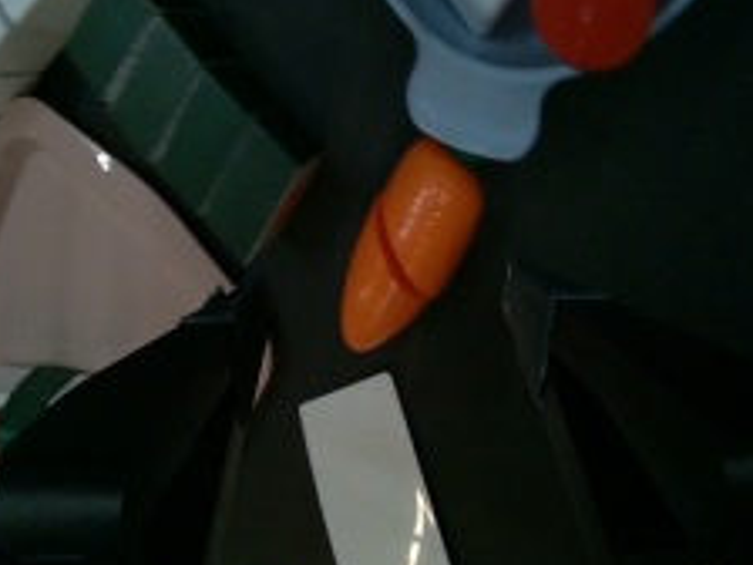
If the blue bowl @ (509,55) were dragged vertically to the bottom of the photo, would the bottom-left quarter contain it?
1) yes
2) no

2

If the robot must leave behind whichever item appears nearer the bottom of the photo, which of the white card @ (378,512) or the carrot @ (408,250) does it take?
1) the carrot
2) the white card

1

